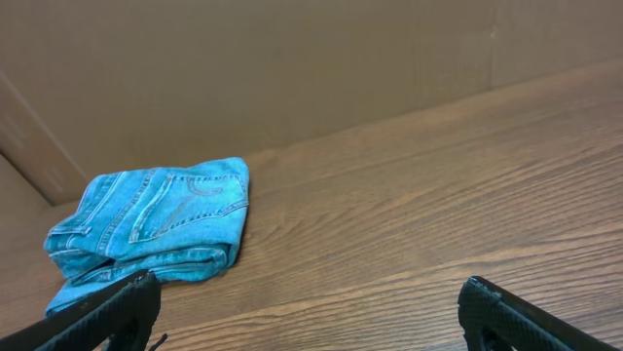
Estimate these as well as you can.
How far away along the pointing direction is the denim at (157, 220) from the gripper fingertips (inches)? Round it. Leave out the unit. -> 10
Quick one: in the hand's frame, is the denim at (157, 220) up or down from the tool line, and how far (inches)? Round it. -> down 6
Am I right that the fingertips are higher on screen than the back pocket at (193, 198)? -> No
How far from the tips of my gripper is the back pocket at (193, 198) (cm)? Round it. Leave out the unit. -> 36
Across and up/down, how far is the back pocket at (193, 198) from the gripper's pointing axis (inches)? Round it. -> left 6, down 5
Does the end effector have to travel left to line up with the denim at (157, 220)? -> Yes
